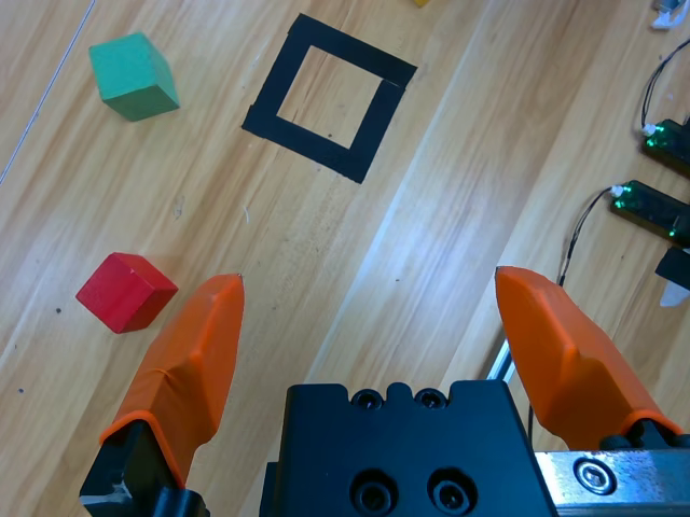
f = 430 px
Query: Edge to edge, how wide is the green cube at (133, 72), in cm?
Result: 5.3 cm
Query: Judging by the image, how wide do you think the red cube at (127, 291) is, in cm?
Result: 5.3 cm
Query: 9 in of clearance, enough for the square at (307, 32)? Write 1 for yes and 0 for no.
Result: 1
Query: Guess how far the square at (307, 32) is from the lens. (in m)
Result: 0.329 m
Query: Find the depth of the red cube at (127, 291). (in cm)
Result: 28.1 cm
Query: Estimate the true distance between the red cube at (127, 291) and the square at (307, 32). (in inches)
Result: 9.3 in
